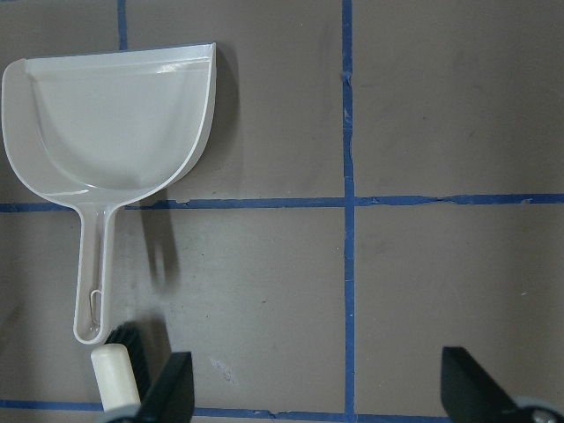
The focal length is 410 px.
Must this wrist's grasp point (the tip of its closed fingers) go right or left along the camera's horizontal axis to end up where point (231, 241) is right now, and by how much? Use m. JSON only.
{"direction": "left", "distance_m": 0.070}

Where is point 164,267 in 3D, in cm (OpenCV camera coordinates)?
(-13.5, 6.3, 46.4)

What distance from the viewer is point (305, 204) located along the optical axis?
0.441 metres

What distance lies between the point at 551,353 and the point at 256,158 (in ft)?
1.222

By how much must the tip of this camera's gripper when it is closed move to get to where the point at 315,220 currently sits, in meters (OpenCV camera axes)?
(0.022, -0.048, 0.281)

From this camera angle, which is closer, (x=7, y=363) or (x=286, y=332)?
(x=286, y=332)

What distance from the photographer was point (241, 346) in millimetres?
461

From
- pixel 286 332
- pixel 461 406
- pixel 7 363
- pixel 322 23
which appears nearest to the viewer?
pixel 461 406

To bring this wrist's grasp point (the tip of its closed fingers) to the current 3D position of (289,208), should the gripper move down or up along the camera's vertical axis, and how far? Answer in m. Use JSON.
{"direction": "up", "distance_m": 0.061}

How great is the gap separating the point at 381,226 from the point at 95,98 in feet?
1.127

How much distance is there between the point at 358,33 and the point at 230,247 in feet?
0.863

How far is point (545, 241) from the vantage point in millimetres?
418

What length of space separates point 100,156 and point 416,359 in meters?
0.414

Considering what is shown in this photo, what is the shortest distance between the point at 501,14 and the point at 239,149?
0.297 metres

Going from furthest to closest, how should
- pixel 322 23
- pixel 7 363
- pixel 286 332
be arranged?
pixel 7 363 > pixel 286 332 > pixel 322 23

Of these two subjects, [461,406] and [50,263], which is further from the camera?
[50,263]

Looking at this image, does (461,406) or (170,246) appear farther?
(170,246)

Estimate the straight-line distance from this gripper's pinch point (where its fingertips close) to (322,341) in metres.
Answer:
0.304

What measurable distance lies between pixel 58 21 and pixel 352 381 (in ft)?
1.688

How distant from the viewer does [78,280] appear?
39.3 cm

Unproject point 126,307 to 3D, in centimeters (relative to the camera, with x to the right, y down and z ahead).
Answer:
(-18.1, 11.0, 47.2)

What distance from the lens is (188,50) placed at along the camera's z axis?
0.437m

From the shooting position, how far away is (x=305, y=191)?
440mm

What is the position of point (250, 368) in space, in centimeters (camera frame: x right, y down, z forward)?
(-3.7, 17.7, 46.1)

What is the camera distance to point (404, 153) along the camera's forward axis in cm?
42.6

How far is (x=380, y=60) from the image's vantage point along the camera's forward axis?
421 millimetres

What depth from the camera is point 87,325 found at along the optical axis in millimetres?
400
